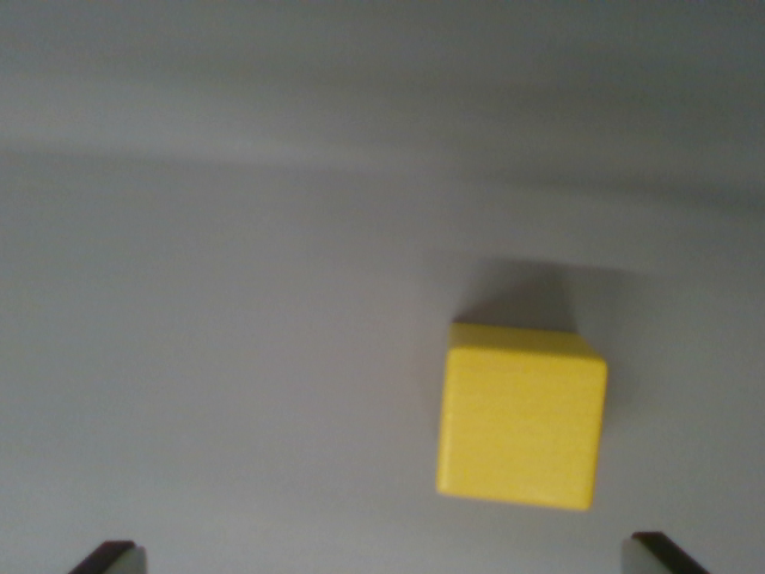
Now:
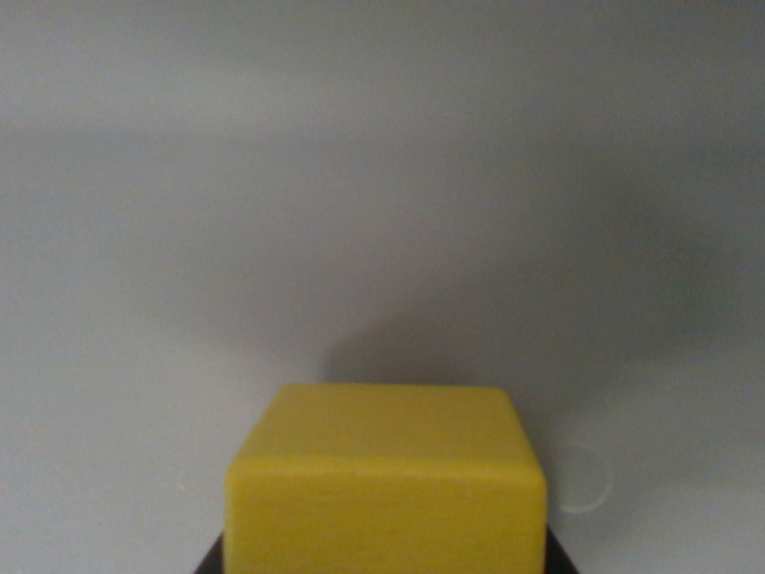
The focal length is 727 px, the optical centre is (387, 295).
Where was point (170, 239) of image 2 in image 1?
[376, 242]
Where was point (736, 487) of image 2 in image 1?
[708, 395]
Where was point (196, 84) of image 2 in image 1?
[399, 152]
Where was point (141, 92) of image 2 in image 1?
[366, 156]
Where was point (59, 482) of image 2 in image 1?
[297, 388]
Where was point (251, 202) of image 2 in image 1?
[427, 221]
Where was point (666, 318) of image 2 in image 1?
[669, 294]
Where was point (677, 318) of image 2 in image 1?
[675, 294]
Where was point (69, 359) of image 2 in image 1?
[310, 312]
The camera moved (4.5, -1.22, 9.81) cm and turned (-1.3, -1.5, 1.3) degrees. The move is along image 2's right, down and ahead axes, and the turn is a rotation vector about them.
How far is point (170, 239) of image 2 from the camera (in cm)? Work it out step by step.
In image 1: (376, 242)
Lens distortion: small
Without the rotation = (376, 242) rotated by (1.3, 1.5, -1.3) degrees = (394, 225)
Shift in x = 394 - 170 = 224 px
Pixels from centre = 394 - 387 = 7 px
Depth = (focal length * move right - pixels from centre * move ahead) / shift = (727 * 4.5 - 7 * 9.81) / 224 = (3271.5 - 68.67) / 224 = 3202.83 / 224 = 14.3 cm
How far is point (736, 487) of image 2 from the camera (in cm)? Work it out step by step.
In image 1: (708, 395)
Lens distortion: small
Without the rotation = (708, 395) rotated by (1.3, 1.5, -1.3) degrees = (732, 372)
Shift in y = 372 - 487 = -115 px
Pixels from centre = 372 - 295 = 77 px
Depth = (focal length * move down - pixels from centre * move ahead) / shift = (727 * (-1.22) - 77 * 9.81) / (-115) = (-886.94 - 755.37) / (-115) = -1642.31 / (-115) = 14.3 cm
